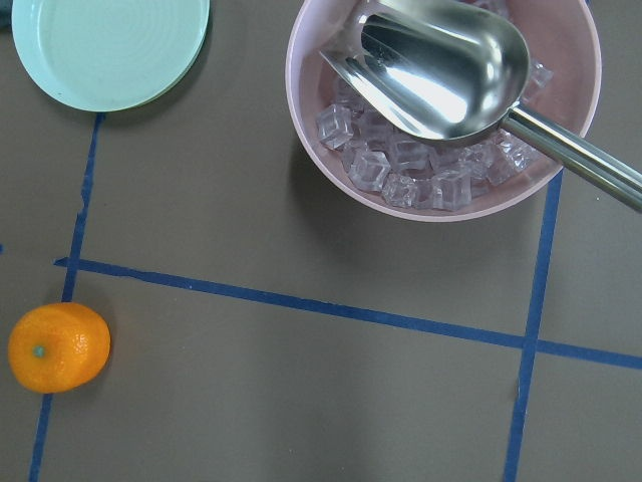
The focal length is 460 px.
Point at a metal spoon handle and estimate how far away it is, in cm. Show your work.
Location: (607, 173)
Endpoints: (569, 169), (587, 141)
Apparent span = sqrt((587 - 569)^2 + (169 - 141)^2) = 33 px
True span: about 1.9 cm
Distance = focal length * true span / apparent span = 460 * 1.9 / 33 = 26.5 cm
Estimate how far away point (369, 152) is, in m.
0.35
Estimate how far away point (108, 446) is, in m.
0.41
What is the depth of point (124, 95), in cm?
42.1
